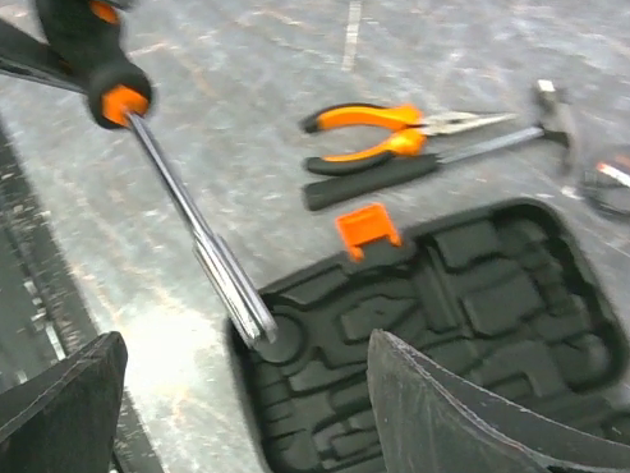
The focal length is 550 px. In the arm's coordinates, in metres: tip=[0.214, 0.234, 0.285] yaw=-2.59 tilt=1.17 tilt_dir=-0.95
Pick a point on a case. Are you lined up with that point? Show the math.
Case: pixel (477, 284)
Where the gripper would land, going straight down: (310, 400)
Error right in the image ~ 0.122 m
Error up in the image ~ 0.078 m
Image right, in the arm's axes = (cos(yaw), sin(yaw)) = (cos(-2.59), sin(-2.59)) = (-0.852, -0.524)
Image up, in the arm's axes = (-sin(yaw), cos(yaw)) = (0.524, -0.852)
Move = error right * image right + error up * image up = 0.122 * (-0.852, -0.524) + 0.078 * (0.524, -0.852) = (-0.063, -0.130) m
Goal = tip + move = (0.214, 0.234) + (-0.063, -0.130) = (0.151, 0.104) m
Distance to move = sqrt((-0.063)**2 + (-0.130)**2) = 0.144 m
Lined up (within 0.02 m)? 0.144 >= 0.02, so no
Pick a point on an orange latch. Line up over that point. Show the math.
Orange latch: pixel (363, 226)
Where the gripper would land, going straight down: (310, 400)
Error right in the image ~ 0.046 m
Error up in the image ~ 0.130 m
Image right, in the arm's axes = (cos(yaw), sin(yaw)) = (cos(-2.59), sin(-2.59)) = (-0.852, -0.524)
Image up, in the arm's axes = (-sin(yaw), cos(yaw)) = (0.524, -0.852)
Move = error right * image right + error up * image up = 0.046 * (-0.852, -0.524) + 0.130 * (0.524, -0.852) = (0.029, -0.135) m
Goal = tip + move = (0.214, 0.234) + (0.029, -0.135) = (0.243, 0.099) m
Distance to move = sqrt(0.029**2 + (-0.135)**2) = 0.138 m
Lined up before moving (within 0.02 m)? 0.138 >= 0.02, so no
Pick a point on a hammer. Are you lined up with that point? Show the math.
Hammer: pixel (334, 191)
Where the gripper would land, going straight down: (310, 400)
Error right in the image ~ 0.024 m
Error up in the image ~ 0.160 m
Image right, in the arm's axes = (cos(yaw), sin(yaw)) = (cos(-2.59), sin(-2.59)) = (-0.852, -0.524)
Image up, in the arm's axes = (-sin(yaw), cos(yaw)) = (0.524, -0.852)
Move = error right * image right + error up * image up = 0.024 * (-0.852, -0.524) + 0.160 * (0.524, -0.852) = (0.063, -0.149) m
Goal = tip + move = (0.214, 0.234) + (0.063, -0.149) = (0.277, 0.085) m
Distance to move = sqrt(0.063**2 + (-0.149)**2) = 0.162 m
Lined up (within 0.02 m)? 0.162 >= 0.02, so no
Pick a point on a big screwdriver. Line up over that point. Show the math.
Big screwdriver: pixel (78, 21)
Where the gripper would land, going straight down: (310, 400)
Error right in the image ~ -0.063 m
Error up in the image ~ 0.122 m
Image right, in the arm's axes = (cos(yaw), sin(yaw)) = (cos(-2.59), sin(-2.59)) = (-0.852, -0.524)
Image up, in the arm's axes = (-sin(yaw), cos(yaw)) = (0.524, -0.852)
Move = error right * image right + error up * image up = -0.063 * (-0.852, -0.524) + 0.122 * (0.524, -0.852) = (0.118, -0.071) m
Goal = tip + move = (0.214, 0.234) + (0.118, -0.071) = (0.332, 0.163) m
Distance to move = sqrt(0.118**2 + (-0.071)**2) = 0.138 m
Lined up before moving (within 0.02 m)? 0.138 >= 0.02, so no
